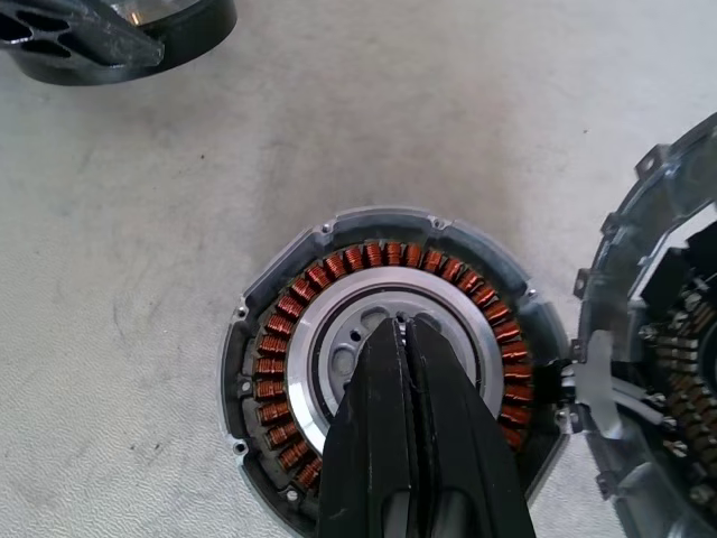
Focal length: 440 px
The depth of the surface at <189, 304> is 14.9 cm.
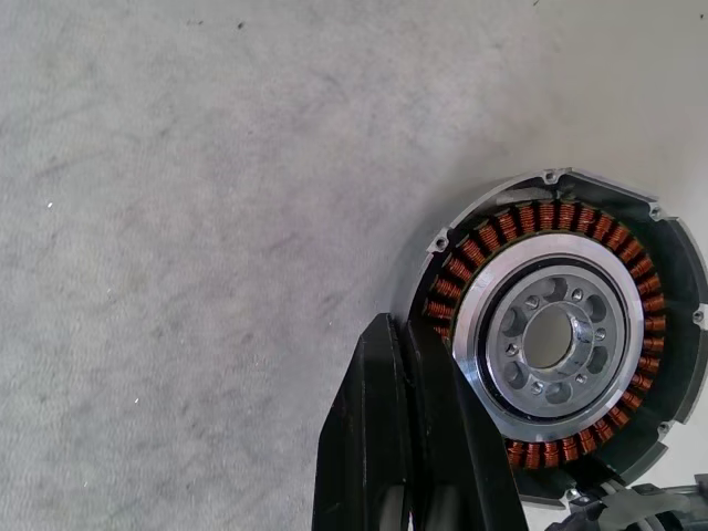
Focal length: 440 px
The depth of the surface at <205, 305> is 10.8 cm.
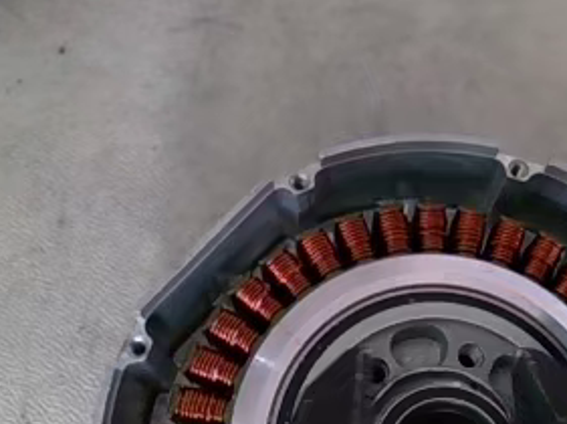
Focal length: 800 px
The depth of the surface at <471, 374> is 10.0 cm.
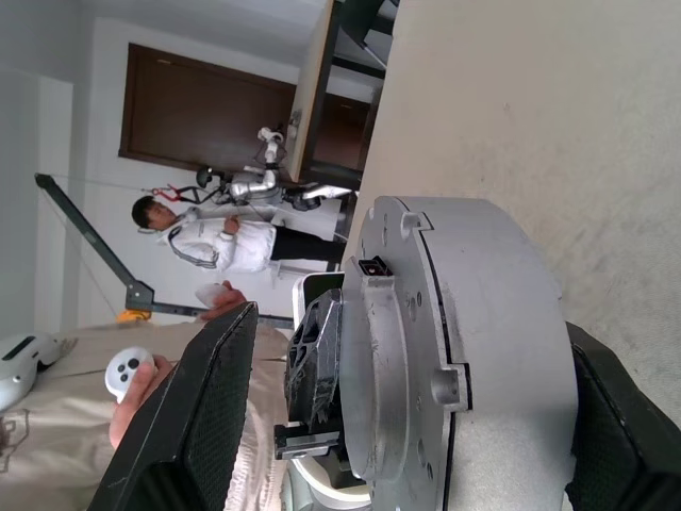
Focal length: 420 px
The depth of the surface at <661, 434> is 6.5 cm.
